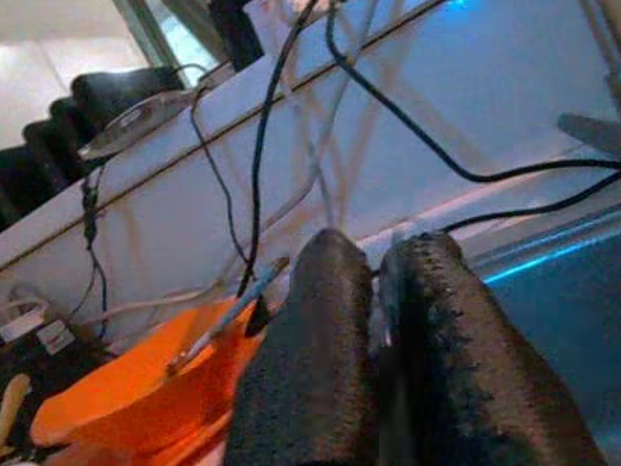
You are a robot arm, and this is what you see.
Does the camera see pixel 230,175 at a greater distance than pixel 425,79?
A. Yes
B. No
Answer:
A
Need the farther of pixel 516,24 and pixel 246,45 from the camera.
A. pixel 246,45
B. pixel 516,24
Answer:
A
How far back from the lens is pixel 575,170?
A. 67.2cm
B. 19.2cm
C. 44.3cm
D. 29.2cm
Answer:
C
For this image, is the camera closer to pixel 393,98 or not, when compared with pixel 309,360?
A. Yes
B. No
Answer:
B
